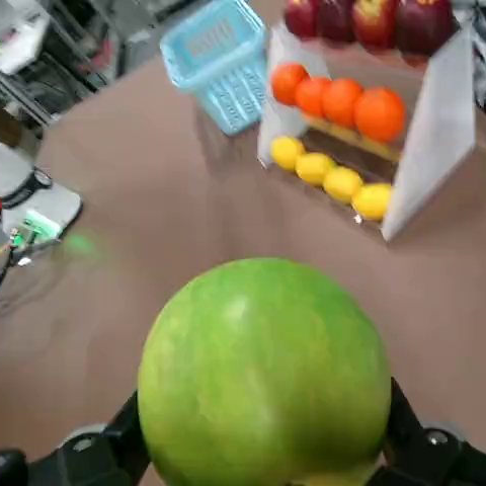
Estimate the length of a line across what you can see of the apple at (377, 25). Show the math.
Real size ≈ 5.9 cm
Edge pixels: (353, 25), (395, 25)
Size in the image = 395 - 353 = 42 px
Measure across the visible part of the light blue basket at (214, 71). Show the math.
Real size ≈ 18.8 cm
Edge pixels: (188, 92), (265, 40)
Size in the image = √((265 - 188)² + (92 - 40)²) = 93 px
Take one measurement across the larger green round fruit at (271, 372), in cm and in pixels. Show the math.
Real size ≈ 7.2 cm
Edge pixels: (140, 372), (388, 372)
Size in the image = 388 - 140 = 248 px
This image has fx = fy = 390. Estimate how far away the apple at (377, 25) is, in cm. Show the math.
Depth = focal length × real size / size in the image = 390 × 5.9 / 42 = 54.8 cm
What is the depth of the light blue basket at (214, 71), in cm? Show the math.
Depth = focal length × real size / size in the image = 390 × 18.8 / 93 = 78.8 cm
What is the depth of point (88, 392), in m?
0.681
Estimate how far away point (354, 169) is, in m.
0.728
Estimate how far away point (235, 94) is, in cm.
85.5
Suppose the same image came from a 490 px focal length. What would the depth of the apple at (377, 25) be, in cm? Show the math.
Depth = focal length × real size / size in the image = 490 × 5.9 / 42 = 68.8 cm
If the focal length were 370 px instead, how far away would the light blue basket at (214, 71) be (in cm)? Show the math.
Depth = focal length × real size / size in the image = 370 × 18.8 / 93 = 74.8 cm
